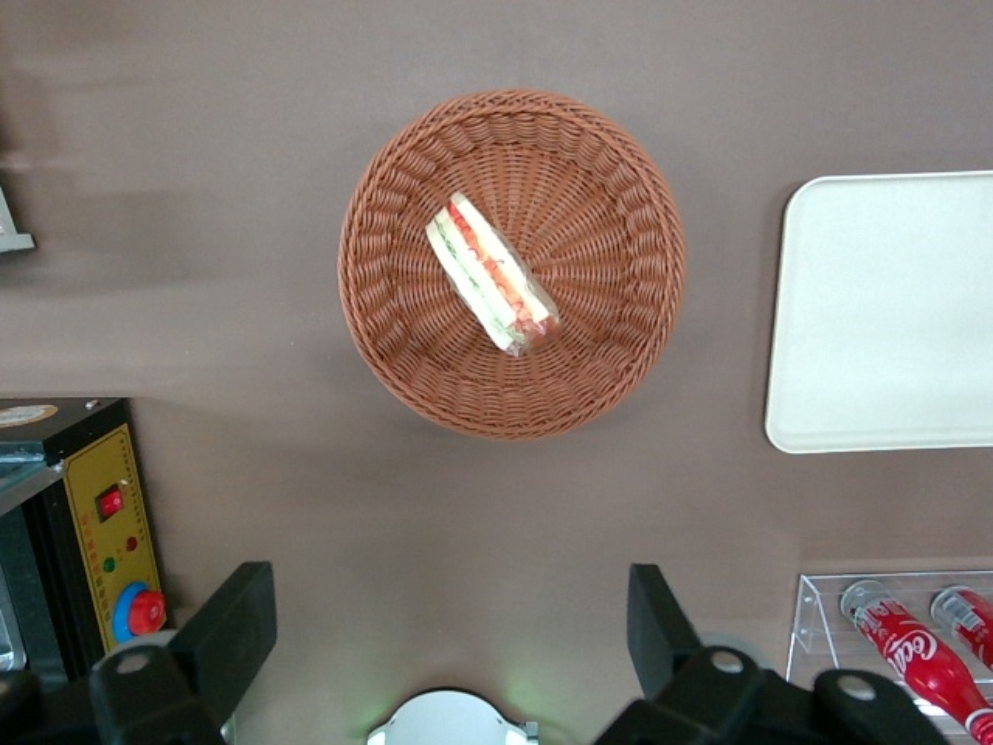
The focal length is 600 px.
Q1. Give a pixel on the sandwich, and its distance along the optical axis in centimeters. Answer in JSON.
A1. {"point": [494, 275], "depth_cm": 46.5}

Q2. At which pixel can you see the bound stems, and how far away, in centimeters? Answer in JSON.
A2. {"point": null, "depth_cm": null}

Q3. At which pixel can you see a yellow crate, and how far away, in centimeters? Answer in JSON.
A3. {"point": null, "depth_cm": null}

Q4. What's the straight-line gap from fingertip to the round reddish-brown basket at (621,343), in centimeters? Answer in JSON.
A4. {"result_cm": 41.4}

